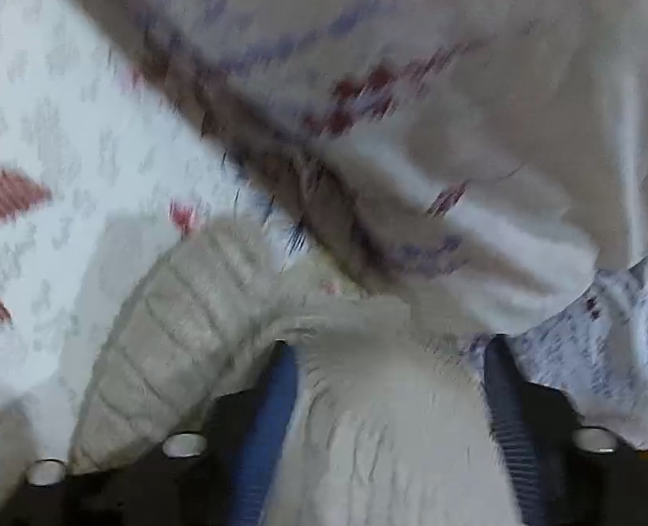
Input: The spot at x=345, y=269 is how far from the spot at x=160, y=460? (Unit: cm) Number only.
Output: 15.4
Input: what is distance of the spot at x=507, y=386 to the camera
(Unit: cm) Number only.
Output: 9.5
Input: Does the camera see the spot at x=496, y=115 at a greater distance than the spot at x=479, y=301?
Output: Nope.
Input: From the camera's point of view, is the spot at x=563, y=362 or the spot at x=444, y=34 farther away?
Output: spot at x=563, y=362
